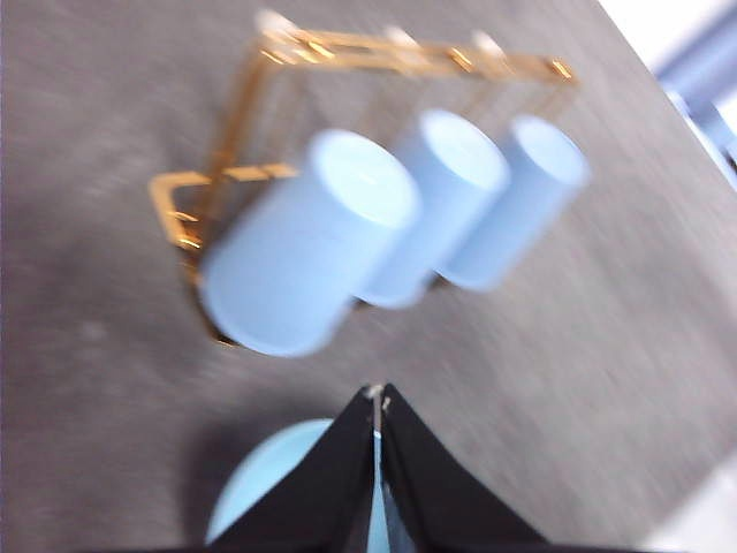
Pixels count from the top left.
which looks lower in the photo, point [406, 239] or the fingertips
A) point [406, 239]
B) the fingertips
B) the fingertips
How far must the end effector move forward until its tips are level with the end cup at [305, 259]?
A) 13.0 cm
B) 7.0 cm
A) 13.0 cm
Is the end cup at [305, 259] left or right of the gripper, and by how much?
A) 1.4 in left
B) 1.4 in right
A) 1.4 in left
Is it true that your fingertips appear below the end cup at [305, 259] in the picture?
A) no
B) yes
B) yes
